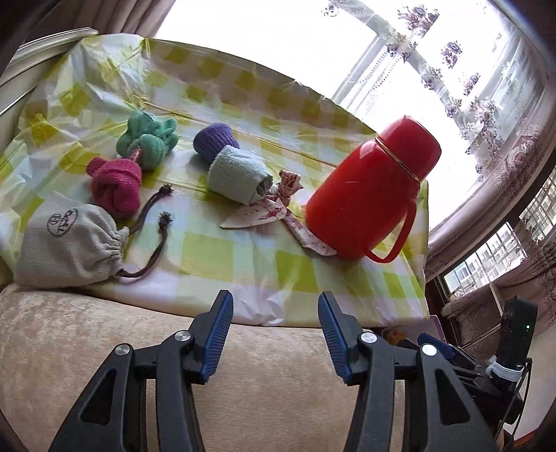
How far into the scene is the spot at pixel (258,354), counting from the camera in centimeters? Answer: 14.1
what depth is the spot at pixel (98,201) at
In centimeters, please. Answer: 17.3
Let me know the depth of the spot at pixel (133,86). In centimeters, please. Answer: 30.5
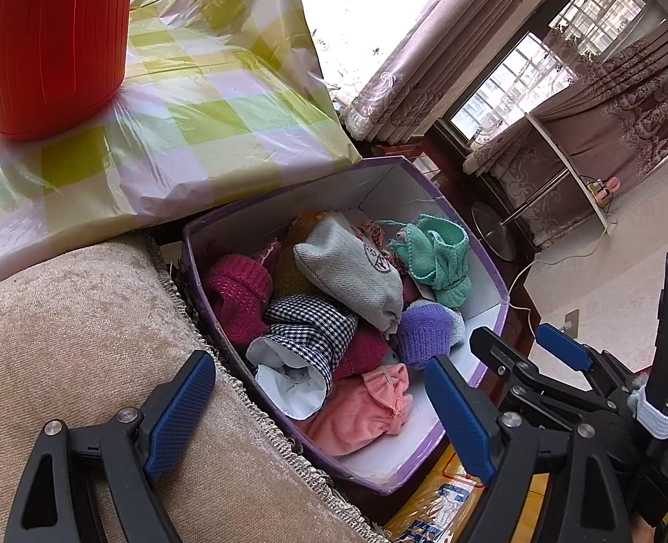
How far into the scene is the spot at pixel (238,177), counting from the camera in centimeters? Answer: 19.2
what depth is the spot at pixel (468,321) at
In centimeters, please. Answer: 38.9
Let me know the depth of the spot at pixel (249,110). In centimeters, please. Answer: 23.1
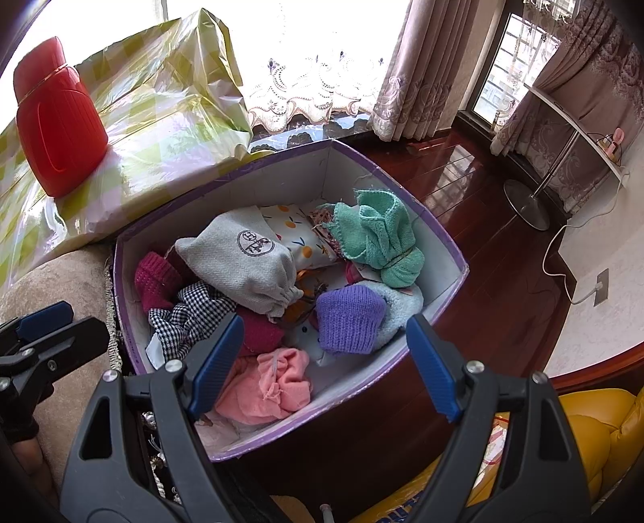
How far into the scene is the spot at pixel (524,299), counting from the camera in centimeters? Answer: 88.5
what depth is the spot at pixel (438,238) at
In centimeters, please. Answer: 25.2
Let me know the depth of the spot at pixel (204,130). In centimeters, please. Answer: 25.5
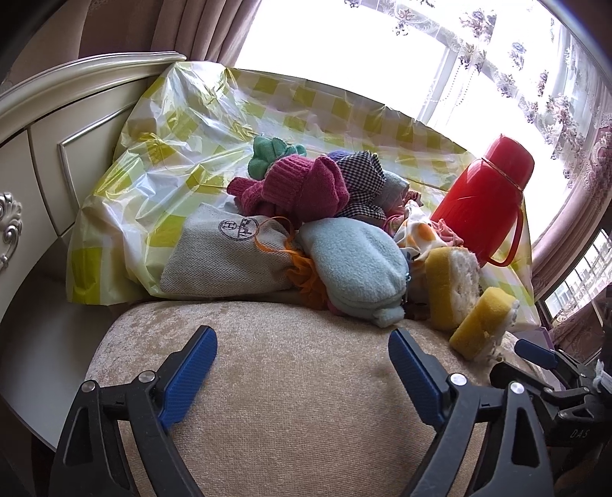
How far into the scene is the spot at pixel (110,285), counting from the camera in centimeters? Answer: 15.8
what depth is the spot at pixel (323,236) at
In centimeters, please. Answer: 18.4
Let me know the depth of the spot at pixel (142,150). In centimeters, please. Answer: 22.3
